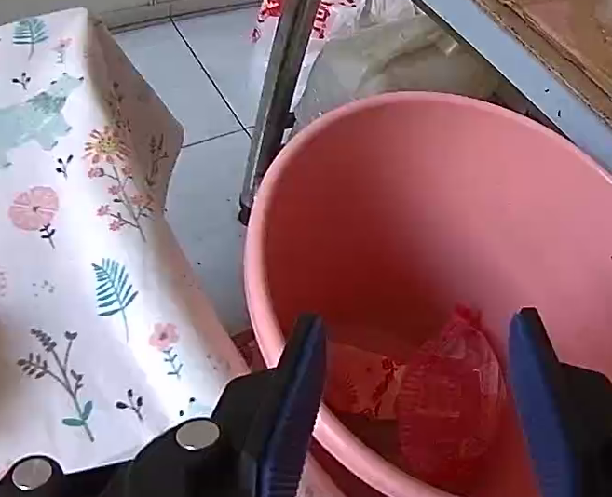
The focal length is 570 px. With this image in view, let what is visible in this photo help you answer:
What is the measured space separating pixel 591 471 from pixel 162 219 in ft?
0.62

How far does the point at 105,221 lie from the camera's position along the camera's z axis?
0.706ft

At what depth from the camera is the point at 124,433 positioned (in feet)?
0.59

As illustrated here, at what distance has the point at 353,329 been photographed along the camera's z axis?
0.40 m

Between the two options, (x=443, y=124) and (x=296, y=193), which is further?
(x=443, y=124)

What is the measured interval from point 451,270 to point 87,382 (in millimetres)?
254

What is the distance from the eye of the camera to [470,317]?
0.38 m

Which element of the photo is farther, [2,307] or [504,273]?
[504,273]

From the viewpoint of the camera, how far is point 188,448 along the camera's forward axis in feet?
0.26

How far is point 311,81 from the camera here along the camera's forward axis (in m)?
0.55

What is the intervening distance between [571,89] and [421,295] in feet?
0.55

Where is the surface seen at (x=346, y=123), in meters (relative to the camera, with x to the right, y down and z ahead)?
(0.019, -0.059, 0.266)

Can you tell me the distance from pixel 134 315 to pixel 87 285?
0.02 m

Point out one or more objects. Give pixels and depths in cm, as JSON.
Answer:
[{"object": "flowered table", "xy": [34, 203], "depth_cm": 21.9}]

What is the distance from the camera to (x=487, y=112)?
29.1 cm

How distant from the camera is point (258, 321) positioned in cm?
19.7

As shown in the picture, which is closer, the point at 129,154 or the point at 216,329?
the point at 216,329

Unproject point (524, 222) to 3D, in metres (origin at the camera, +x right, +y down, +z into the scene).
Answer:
(0.132, -0.014, 0.331)
